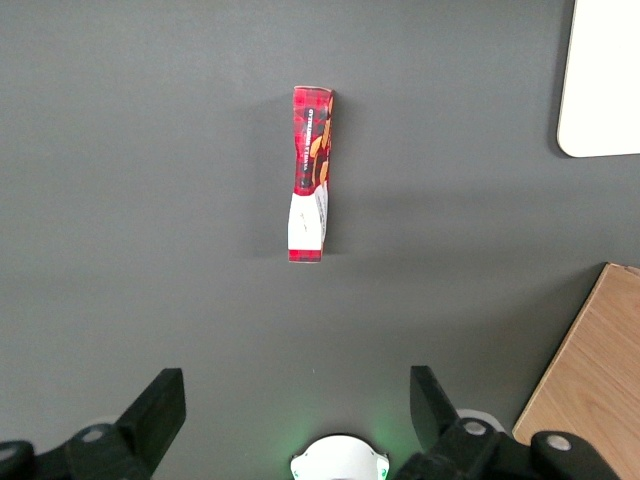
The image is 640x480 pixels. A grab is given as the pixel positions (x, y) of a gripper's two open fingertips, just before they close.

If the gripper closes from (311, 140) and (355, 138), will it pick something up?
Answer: No

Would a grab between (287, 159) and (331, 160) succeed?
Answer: Yes

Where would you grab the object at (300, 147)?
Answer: [[287, 176], [327, 179]]

